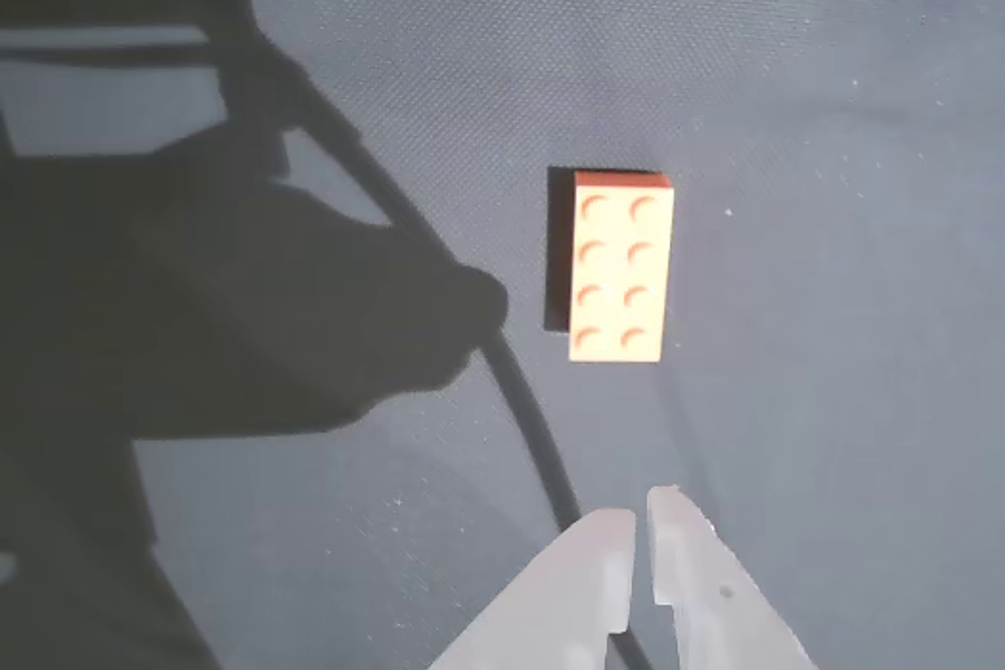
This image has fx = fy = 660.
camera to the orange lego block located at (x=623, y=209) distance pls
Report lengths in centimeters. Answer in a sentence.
The camera sees the orange lego block located at (x=623, y=209) at a depth of 10.7 cm.

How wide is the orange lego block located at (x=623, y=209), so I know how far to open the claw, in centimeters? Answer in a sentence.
The breadth of the orange lego block located at (x=623, y=209) is about 1.6 cm.

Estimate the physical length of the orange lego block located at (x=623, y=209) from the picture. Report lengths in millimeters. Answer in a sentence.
The physical length of the orange lego block located at (x=623, y=209) comes to roughly 32 mm.

